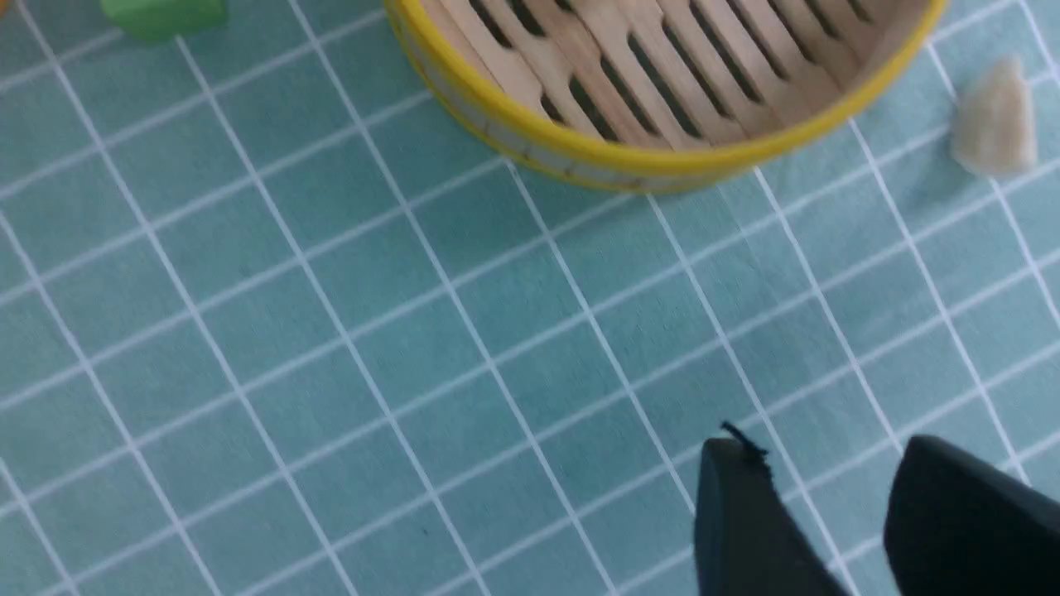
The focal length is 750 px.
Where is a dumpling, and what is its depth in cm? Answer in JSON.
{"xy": [993, 119], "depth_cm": 32.4}
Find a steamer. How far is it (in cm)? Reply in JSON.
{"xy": [662, 156], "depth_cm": 26.3}
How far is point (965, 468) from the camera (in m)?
0.104
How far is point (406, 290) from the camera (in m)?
0.320
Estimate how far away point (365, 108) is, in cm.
31.6
